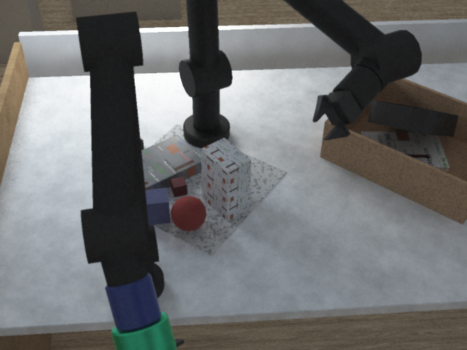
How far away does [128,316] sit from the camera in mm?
915

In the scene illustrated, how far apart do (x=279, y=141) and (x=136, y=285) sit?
96.2 cm

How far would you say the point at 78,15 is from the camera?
11.931ft

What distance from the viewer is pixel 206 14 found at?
154.9cm

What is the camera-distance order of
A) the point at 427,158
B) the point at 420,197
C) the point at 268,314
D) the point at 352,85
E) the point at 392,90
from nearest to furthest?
1. the point at 352,85
2. the point at 268,314
3. the point at 420,197
4. the point at 427,158
5. the point at 392,90

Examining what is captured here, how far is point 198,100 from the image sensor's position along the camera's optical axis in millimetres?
1709

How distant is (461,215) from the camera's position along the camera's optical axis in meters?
1.577

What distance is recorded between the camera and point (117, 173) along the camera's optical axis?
0.910 meters

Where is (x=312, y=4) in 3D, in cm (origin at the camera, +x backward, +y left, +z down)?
(-134.6, -16.0, -34.7)

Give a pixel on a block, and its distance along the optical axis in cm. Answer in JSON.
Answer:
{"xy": [157, 206], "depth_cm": 153.7}

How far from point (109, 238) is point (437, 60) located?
5.246 ft

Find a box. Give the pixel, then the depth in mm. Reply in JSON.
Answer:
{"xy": [225, 179], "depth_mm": 1497}

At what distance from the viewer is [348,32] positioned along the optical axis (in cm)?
133.3

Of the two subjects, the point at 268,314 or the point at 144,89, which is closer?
the point at 268,314

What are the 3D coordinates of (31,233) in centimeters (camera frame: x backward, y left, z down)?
(-155.2, 47.2, 13.7)

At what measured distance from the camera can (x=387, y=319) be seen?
2.249m

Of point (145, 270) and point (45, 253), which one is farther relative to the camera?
point (45, 253)

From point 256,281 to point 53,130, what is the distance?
75.1 cm

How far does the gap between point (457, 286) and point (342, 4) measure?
2.158 feet
